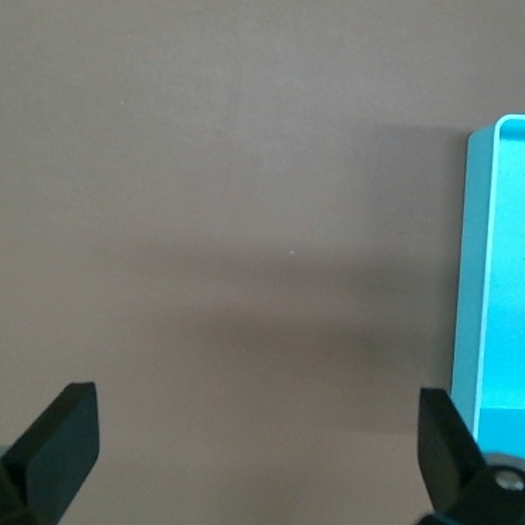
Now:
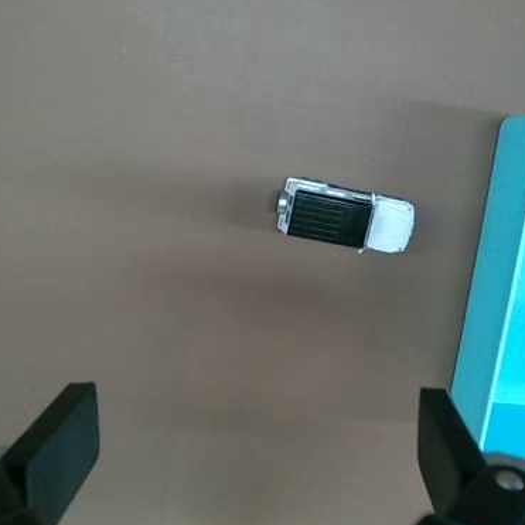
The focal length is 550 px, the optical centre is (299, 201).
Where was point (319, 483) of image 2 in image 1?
[330, 499]
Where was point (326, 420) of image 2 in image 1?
[331, 435]
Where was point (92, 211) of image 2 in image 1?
[102, 247]
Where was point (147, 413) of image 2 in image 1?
[162, 436]
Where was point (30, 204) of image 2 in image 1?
[47, 245]
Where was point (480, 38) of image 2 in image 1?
[439, 64]
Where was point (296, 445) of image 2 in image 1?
[305, 461]
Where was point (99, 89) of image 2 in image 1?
[103, 138]
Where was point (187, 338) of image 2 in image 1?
[194, 361]
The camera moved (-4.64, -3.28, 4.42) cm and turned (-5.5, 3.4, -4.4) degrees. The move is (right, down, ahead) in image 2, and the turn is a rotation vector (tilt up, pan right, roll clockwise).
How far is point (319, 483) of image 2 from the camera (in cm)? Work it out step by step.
In image 1: (330, 499)
Lens distortion: small
With the camera's turn undone = (330, 499) rotated by (5.5, -3.4, 4.4) degrees = (277, 434)
Parallax in y = 434 - 483 = -49 px
Pixels from centre = 434 - 201 = 233 px
Depth = (focal length · move down - pixels from centre · move ahead) / parallax = (550 · (-3.28) - 233 · 4.42) / (-49) = (-1804 - 1029.86) / (-49) = -2833.86 / (-49) = 57.8 cm
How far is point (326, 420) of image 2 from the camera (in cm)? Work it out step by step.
In image 1: (331, 435)
Lens distortion: small
With the camera's turn undone = (331, 435) rotated by (5.5, -3.4, 4.4) degrees = (282, 375)
Parallax in y = 375 - 420 = -45 px
Pixels from centre = 375 - 201 = 174 px
Depth = (focal length · move down - pixels from centre · move ahead) / parallax = (550 · (-3.28) - 174 · 4.42) / (-45) = (-1804 - 769.08) / (-45) = -2573.08 / (-45) = 57.2 cm
